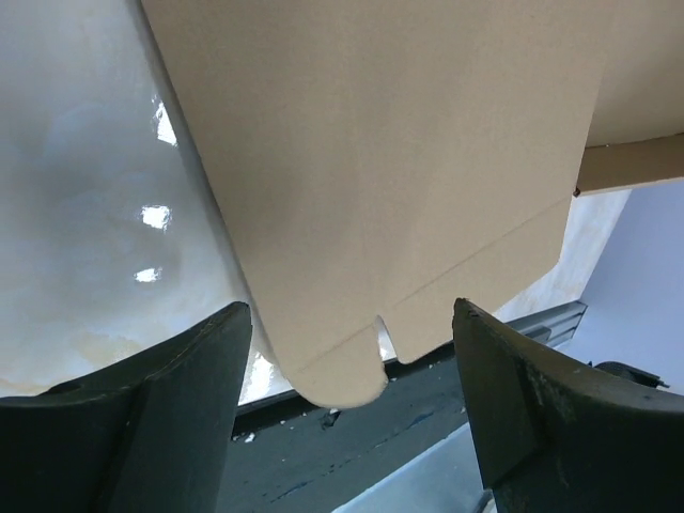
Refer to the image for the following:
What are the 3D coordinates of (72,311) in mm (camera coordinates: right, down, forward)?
(-91, 18, 136)

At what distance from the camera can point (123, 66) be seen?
0.119m

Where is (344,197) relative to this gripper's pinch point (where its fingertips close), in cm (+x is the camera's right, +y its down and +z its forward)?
(-0.2, -4.7, 4.7)

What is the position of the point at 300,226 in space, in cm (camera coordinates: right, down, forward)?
(-2.1, -1.4, 18.7)

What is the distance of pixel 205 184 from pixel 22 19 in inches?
2.56

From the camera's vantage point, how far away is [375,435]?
0.332m

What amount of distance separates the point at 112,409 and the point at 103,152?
8.9 cm

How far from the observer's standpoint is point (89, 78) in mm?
114

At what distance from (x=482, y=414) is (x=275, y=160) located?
11.5 cm

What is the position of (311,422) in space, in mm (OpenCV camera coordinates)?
(-23, 105, 264)

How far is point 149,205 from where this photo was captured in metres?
0.139

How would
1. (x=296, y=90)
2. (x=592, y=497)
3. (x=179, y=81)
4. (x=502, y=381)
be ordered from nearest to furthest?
(x=592, y=497) → (x=502, y=381) → (x=179, y=81) → (x=296, y=90)

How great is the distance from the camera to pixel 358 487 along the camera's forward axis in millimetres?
345

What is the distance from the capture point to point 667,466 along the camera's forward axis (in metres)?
0.052

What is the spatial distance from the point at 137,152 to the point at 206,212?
3.3cm

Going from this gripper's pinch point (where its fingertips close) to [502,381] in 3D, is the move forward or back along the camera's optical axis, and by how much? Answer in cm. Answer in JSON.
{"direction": "back", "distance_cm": 5.1}

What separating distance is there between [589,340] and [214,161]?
80.6cm

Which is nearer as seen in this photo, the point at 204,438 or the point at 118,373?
the point at 118,373

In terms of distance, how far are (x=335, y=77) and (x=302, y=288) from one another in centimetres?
9.7

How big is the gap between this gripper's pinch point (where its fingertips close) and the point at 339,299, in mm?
78

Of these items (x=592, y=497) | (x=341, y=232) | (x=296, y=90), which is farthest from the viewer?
(x=341, y=232)

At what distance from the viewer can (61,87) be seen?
0.111m

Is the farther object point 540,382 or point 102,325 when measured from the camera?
point 102,325

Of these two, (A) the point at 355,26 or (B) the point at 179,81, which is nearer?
(B) the point at 179,81

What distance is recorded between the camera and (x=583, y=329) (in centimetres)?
76.6

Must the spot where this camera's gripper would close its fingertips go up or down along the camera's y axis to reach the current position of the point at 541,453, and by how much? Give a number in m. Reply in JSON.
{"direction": "down", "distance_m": 0.018}

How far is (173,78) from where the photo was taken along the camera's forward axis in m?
0.128
